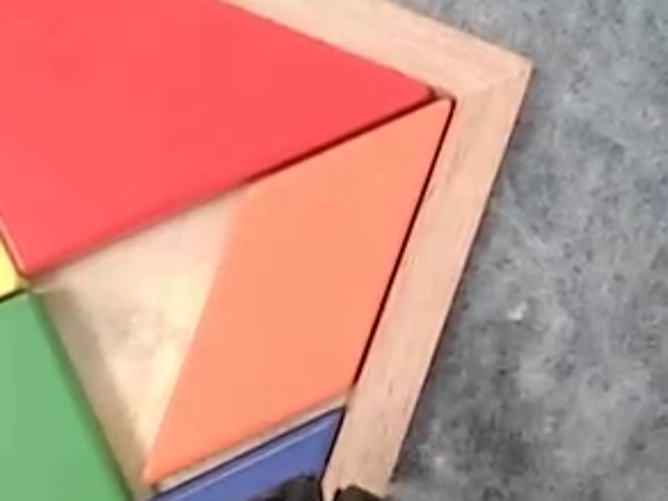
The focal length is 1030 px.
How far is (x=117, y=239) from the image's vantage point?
0.521 ft

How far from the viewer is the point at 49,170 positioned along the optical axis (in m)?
0.157

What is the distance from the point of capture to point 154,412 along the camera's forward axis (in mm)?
159

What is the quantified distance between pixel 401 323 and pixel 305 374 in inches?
0.67

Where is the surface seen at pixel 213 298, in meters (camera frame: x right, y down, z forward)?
(-0.018, 0.007, 0.159)

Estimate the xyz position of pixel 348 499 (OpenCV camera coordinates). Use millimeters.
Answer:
(2, 32, 128)

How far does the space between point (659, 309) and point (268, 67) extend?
0.250 feet

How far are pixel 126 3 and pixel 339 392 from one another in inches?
2.61

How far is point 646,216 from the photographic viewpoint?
17.4 centimetres

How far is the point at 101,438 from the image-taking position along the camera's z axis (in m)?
0.155

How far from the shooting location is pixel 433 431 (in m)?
0.167

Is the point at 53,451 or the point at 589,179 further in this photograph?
the point at 589,179

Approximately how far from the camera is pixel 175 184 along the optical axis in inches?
6.24

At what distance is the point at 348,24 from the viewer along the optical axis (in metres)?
0.164

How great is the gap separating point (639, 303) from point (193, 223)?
7.5cm

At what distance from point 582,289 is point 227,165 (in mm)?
62

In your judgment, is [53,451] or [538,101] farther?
[538,101]

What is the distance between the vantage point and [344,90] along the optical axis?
0.534 feet

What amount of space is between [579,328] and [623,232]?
0.059ft

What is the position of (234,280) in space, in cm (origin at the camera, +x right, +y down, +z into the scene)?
(-1.5, 0.5, 15.9)
